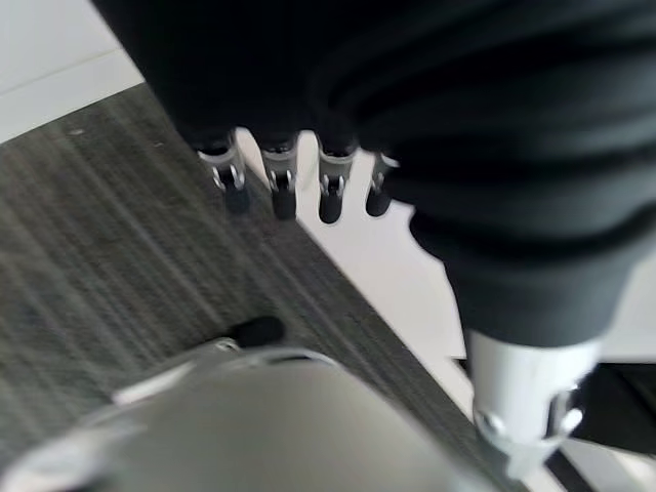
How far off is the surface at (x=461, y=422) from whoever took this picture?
69.1 centimetres
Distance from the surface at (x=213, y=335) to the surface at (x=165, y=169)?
34.5 centimetres
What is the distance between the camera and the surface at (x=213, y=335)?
59.9 centimetres
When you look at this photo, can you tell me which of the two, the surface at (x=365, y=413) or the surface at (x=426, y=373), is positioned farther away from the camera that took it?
The surface at (x=426, y=373)
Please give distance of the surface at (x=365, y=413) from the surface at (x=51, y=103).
79.1 centimetres
